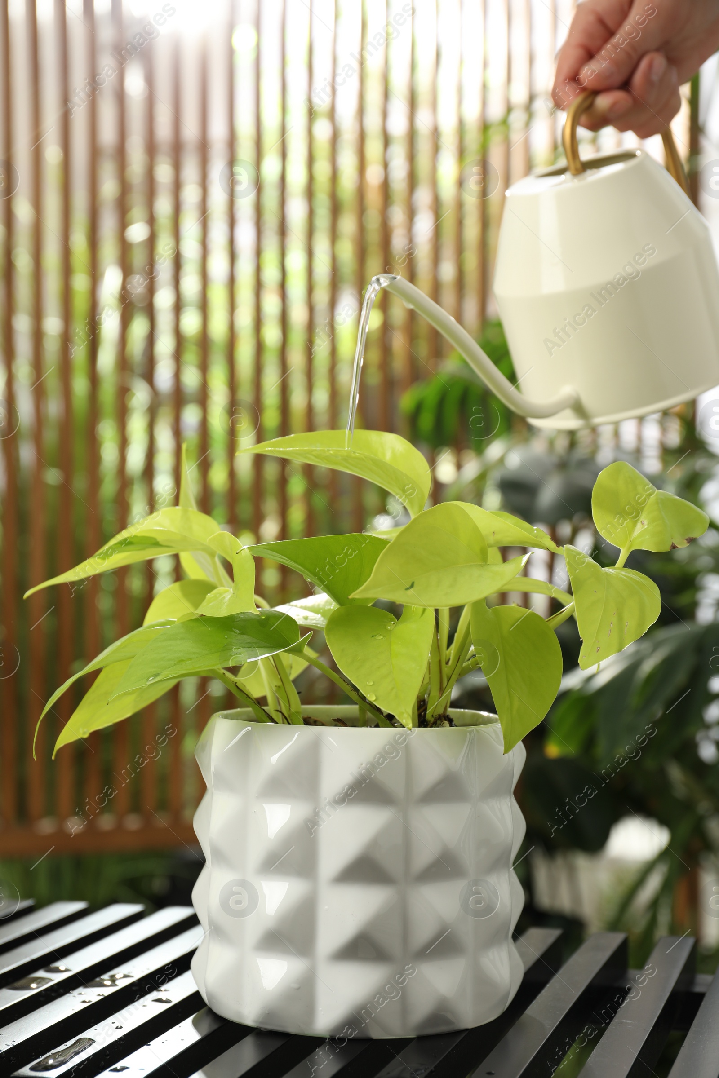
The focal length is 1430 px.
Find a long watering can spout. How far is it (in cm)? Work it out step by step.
Position in the image: (477, 354)
Edges: (379, 276), (581, 416)
Size in the image = sqrt((581 - 379)^2 + (416 - 276)^2) = 246 px
Actual size: about 11.5 cm
Depth = focal length * actual size / size in the image = 1430 * 11.5 / 246 = 66.8 cm
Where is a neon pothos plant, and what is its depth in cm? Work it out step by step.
Position in the image: (368, 576)
Edges: (44, 586), (702, 532)
Size in the image = sqrt((702 - 44)^2 + (586 - 532)^2) = 660 px
Actual size: about 26.9 cm
Depth = focal length * actual size / size in the image = 1430 * 26.9 / 660 = 58.3 cm
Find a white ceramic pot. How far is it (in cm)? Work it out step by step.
Position in the image: (357, 876)
Edges: (195, 830), (519, 914)
Size in the image = sqrt((519 - 195)^2 + (914 - 830)^2) = 335 px
Actual size: about 13.7 cm
Depth = focal length * actual size / size in the image = 1430 * 13.7 / 335 = 58.5 cm
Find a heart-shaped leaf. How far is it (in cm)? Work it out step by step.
Position in the image: (147, 545)
Edges: (26, 594), (215, 521)
Size in the image = sqrt((215 - 26)^2 + (594 - 521)^2) = 203 px
Actual size: about 8.8 cm
Depth = focal length * actual size / size in the image = 1430 * 8.8 / 203 = 62.0 cm
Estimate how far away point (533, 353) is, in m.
0.750
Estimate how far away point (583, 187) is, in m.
0.717
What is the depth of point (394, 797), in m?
0.580
